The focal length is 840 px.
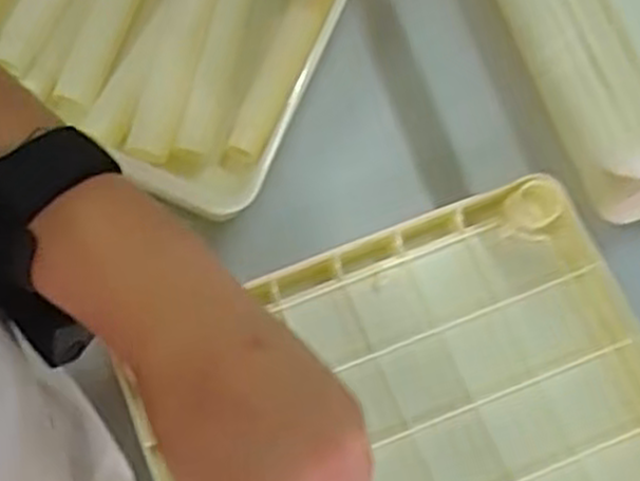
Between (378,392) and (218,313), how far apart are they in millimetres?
294

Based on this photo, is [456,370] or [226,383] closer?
[226,383]

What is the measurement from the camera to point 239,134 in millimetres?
630

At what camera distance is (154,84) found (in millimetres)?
617

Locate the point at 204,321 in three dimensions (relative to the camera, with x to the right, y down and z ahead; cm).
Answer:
(-4.2, 2.9, 30.1)

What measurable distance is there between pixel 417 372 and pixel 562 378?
9.7cm

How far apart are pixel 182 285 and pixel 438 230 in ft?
1.131

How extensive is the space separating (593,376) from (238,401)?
381 millimetres

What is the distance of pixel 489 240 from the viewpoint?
0.624 metres

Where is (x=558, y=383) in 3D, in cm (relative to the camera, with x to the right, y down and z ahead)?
(15.7, 9.6, 59.9)

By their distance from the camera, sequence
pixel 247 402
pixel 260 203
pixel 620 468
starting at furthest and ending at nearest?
1. pixel 260 203
2. pixel 620 468
3. pixel 247 402

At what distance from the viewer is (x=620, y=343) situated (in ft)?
2.014

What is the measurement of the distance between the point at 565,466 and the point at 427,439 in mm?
90

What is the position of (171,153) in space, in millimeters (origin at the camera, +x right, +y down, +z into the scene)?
(-110, -65, 613)

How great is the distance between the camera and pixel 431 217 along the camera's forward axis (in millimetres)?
621

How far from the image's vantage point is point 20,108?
1.044 feet

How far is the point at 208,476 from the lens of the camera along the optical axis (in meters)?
0.274

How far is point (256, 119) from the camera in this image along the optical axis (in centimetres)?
63.7

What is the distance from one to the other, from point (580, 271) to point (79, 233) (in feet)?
1.378

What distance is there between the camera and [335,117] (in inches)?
27.12

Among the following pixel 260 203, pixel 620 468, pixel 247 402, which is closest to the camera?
pixel 247 402

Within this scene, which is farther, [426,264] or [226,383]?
[426,264]
